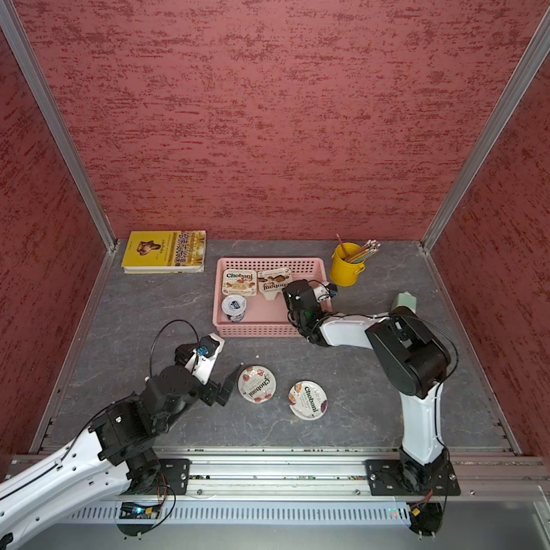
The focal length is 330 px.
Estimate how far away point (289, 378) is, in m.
0.91
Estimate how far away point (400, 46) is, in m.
0.78
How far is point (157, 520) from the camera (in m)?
0.70
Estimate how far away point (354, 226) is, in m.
1.22
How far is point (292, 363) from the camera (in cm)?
93.2
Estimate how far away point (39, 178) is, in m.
0.86
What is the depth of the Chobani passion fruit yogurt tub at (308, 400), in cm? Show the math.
Actual span ~ 10.0 cm
Endpoints: (308, 378), (308, 421)
Span in the image = 421 - 378 = 43 px
Depth = focal length * actual span / span in the image = 330 * 10.0 / 43 = 76.7 cm
